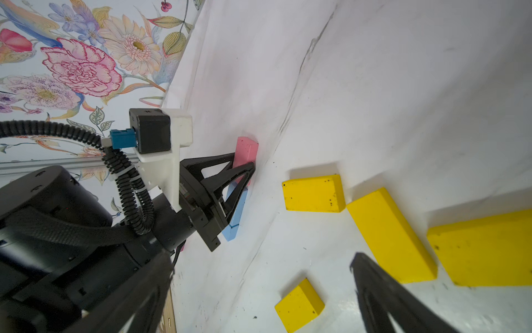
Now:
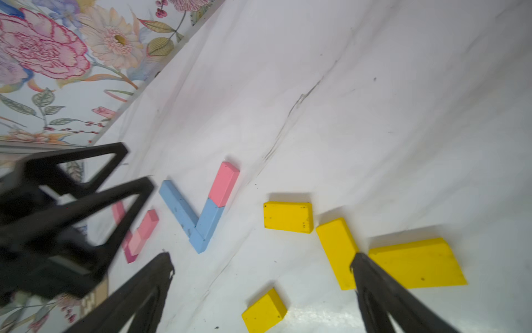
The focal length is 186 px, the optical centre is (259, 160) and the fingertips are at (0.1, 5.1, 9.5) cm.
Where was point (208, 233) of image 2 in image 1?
[234, 220]
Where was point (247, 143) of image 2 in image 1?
[261, 116]
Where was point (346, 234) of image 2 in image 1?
[390, 209]
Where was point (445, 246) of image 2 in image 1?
out of view
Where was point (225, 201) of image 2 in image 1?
[246, 185]
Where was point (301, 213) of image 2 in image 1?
[326, 187]
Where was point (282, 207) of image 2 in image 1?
[303, 184]
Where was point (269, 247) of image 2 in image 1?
[296, 232]
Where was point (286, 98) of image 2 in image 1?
[295, 50]
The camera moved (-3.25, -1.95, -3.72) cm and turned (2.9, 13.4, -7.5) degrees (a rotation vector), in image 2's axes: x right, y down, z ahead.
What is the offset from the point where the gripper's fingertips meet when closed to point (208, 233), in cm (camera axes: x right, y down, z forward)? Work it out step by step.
Match in image 1: (234, 220)
Lens distortion: small
With the camera's turn undone = (234, 220) rotated by (-2.9, -13.4, 7.5) degrees = (177, 228)
Shift in x = 177 - 208 = -31 px
Pixels from centre = 177 - 259 = -82 px
Depth = (focal length * move right - pixels from centre * move ahead) / shift = (186 * (-3.25) - (-82) * (-3.72)) / (-31) = (-604.5 - 305.04) / (-31) = -909.54 / (-31) = 29.3 cm
Right of the camera ≈ -8.1 cm
Down from the camera ≈ 10.8 cm
From the fingertips = (right, down, depth) - fingertips = (-8.1, 10.8, 29.3) - (0.1, 5.1, 9.5) = (-8.2, 5.7, 19.8) cm
Between the fingers? no
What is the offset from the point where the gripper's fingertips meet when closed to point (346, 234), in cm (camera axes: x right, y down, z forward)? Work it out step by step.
Match in image 1: (390, 209)
Lens distortion: small
With the camera's turn undone = (390, 209) rotated by (-2.9, -13.4, 7.5) degrees = (328, 225)
Shift in x = 328 - 346 = -18 px
Pixels from centre = 328 - 259 = 69 px
Depth = (focal length * move right - pixels from centre * move ahead) / shift = (186 * (-3.25) - 69 * (-3.72)) / (-18) = (-604.5 - (-256.68)) / (-18) = -347.82 / (-18) = 19.3 cm
Right of the camera ≈ 9.0 cm
Down from the camera ≈ 7.2 cm
From the fingertips = (right, down, depth) - fingertips = (9.0, 7.2, 19.3) - (0.1, 5.1, 9.5) = (8.9, 2.1, 9.8) cm
Between the fingers? no
